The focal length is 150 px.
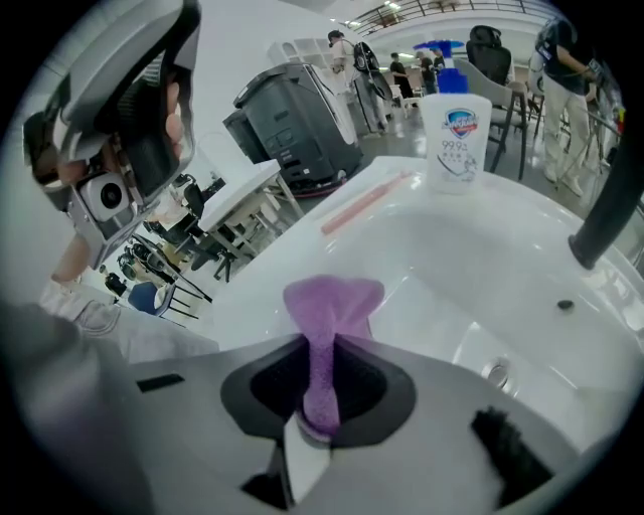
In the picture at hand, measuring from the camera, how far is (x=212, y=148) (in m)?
0.875

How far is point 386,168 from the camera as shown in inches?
9.09

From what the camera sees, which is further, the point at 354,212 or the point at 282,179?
the point at 282,179

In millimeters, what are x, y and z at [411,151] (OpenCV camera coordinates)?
(887, -1119, 1242)

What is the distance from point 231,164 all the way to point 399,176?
1.356m

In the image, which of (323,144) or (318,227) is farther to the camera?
(323,144)

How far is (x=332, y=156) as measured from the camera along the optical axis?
40.41 inches

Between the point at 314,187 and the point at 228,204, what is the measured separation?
755 mm

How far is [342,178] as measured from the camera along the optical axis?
1.153 m

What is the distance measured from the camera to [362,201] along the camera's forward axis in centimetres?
20.2

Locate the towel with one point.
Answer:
[328,311]

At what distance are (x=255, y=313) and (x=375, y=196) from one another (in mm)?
219

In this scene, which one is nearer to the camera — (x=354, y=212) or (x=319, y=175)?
(x=354, y=212)

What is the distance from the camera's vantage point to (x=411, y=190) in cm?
18.2

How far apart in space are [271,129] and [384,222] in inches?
48.13

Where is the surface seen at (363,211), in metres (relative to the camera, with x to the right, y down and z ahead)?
(0.052, -0.064, 0.194)

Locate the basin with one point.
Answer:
(483,272)

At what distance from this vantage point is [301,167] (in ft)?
3.478

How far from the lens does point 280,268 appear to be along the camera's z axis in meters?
0.189
